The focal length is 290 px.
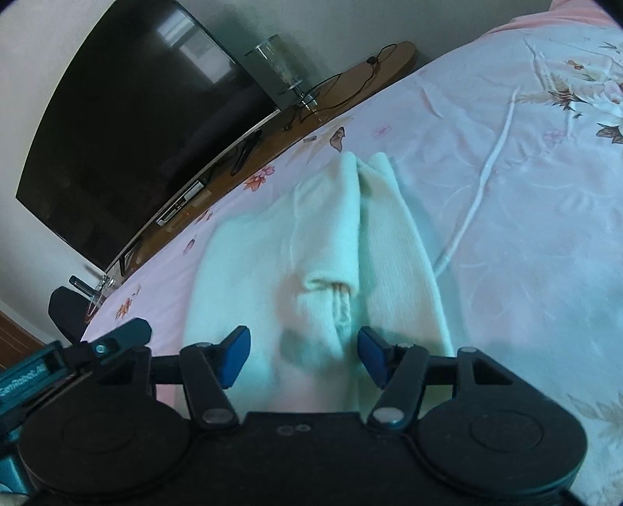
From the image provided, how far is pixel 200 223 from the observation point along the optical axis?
50.3cm

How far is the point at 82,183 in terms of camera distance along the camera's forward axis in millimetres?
881

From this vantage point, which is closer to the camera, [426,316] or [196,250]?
[426,316]

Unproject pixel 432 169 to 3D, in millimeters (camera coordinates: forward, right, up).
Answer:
(221, 107, 81)

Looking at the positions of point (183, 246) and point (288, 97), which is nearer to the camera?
point (183, 246)

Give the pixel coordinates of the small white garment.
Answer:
(311,249)

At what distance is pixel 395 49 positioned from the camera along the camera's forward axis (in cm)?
74.4

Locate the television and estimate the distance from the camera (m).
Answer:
(136, 128), 0.777 m

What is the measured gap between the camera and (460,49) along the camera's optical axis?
32.3 centimetres

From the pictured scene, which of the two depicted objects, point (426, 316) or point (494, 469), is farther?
point (426, 316)

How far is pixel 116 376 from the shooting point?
0.069m

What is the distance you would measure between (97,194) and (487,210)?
126.2cm

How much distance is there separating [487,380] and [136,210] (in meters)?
1.230

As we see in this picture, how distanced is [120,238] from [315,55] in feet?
3.632

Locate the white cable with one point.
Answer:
[483,180]

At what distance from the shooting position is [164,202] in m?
1.007

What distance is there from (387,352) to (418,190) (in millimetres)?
163

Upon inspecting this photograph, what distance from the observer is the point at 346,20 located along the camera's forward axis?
752mm

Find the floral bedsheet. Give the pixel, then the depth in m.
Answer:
(526,194), 0.150 m

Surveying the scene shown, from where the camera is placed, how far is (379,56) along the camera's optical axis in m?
0.787

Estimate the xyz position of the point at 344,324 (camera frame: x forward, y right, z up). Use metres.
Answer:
(0.143, 0.019, -0.030)
